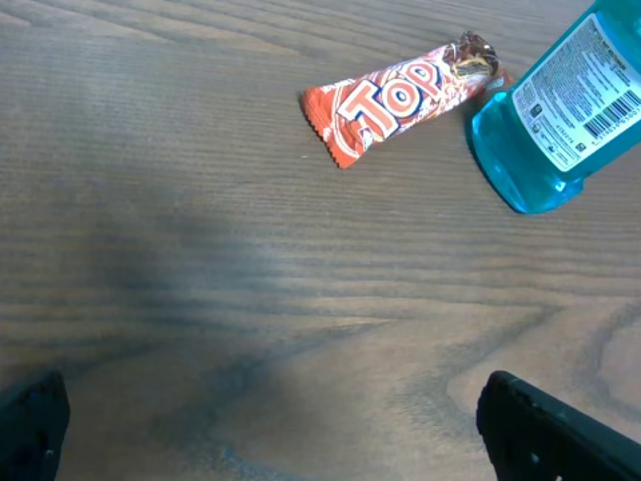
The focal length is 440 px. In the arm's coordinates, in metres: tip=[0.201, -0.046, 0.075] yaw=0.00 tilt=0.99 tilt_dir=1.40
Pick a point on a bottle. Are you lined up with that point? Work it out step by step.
Bottle: pixel (606, 87)
Spot straight below the gripper: (208, 432)
Gap right in the image ~ 0.168 m
Gap up in the image ~ 0.150 m
Image right, in the arm's axes = (cos(yaw), sin(yaw)) = (cos(0.00), sin(0.00)) = (1.000, 0.000)
Image up, in the arm's axes = (-sin(yaw), cos(yaw)) = (0.000, 1.000)
Move = gap right * image right + gap up * image up = 0.168 * (1.000, 0.000) + 0.150 * (0.000, 1.000) = (0.168, 0.150) m
Target = tip + move = (0.201, -0.046) + (0.168, 0.150) = (0.369, 0.104) m
Length of the move = sqrt(0.168**2 + 0.150**2) = 0.225 m
Lined up (within 0.02 m)? 0.225 >= 0.02, so no
